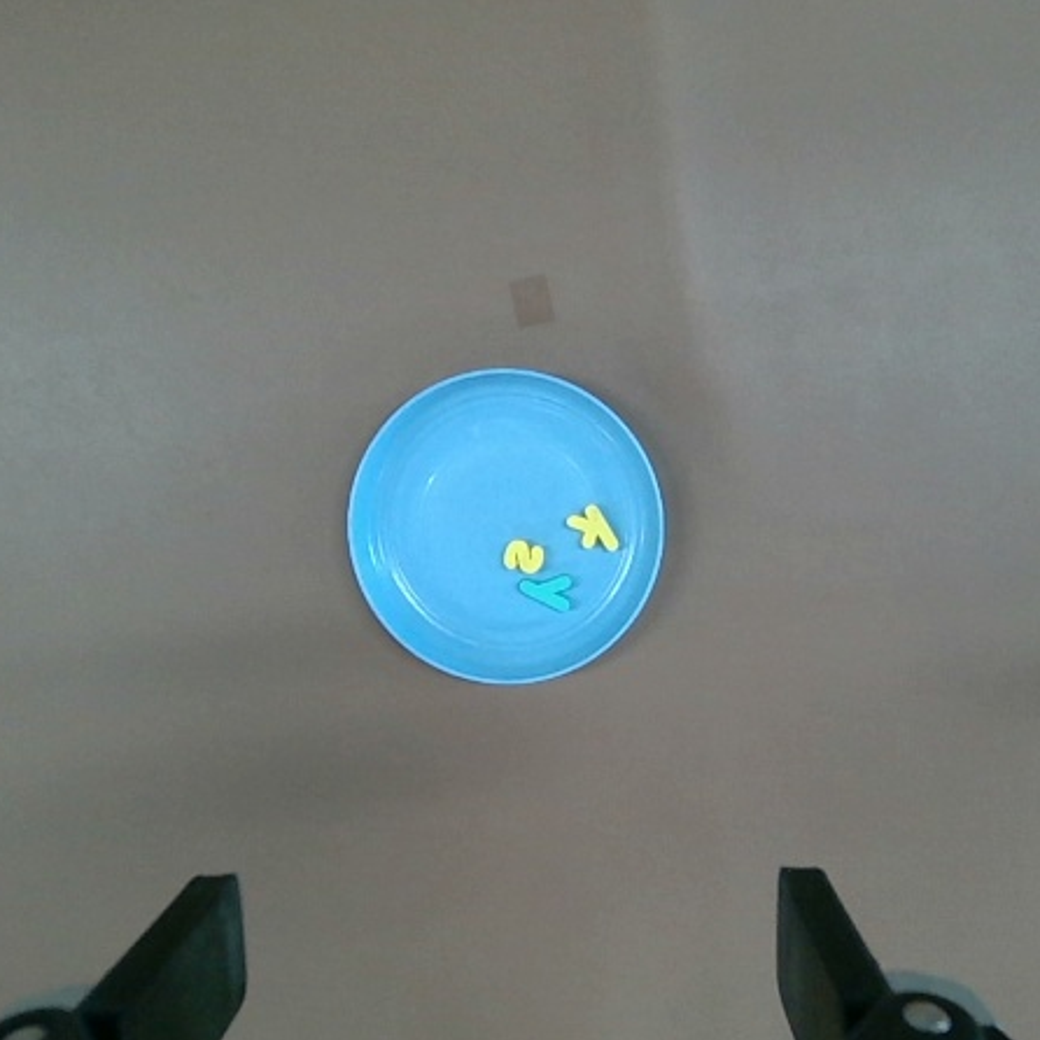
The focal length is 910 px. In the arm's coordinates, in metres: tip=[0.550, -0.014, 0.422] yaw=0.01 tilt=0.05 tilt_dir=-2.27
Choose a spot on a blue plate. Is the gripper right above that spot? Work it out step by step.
Blue plate: pixel (425, 584)
Spot straight below the gripper: (577, 560)
Gap right in the picture: about -0.098 m
Gap up in the picture: about -0.013 m
Picture right, in the arm's axes = (cos(yaw), sin(yaw)) = (cos(0.01), sin(0.01)) = (1.000, 0.010)
Picture up, in the arm's axes = (-sin(yaw), cos(yaw)) = (-0.010, 1.000)
Move = gap right * picture right + gap up * picture up = -0.098 * (1.000, 0.010) + (-0.013) * (-0.010, 1.000) = (-0.098, -0.014) m
Target = tip + move = (0.550, -0.014) + (-0.098, -0.014) = (0.452, -0.028) m
Distance to move = sqrt((-0.098)^2 + (-0.014)^2) = 0.099 m
Lined up (within 0.02 m)? 0.099 >= 0.02, so no
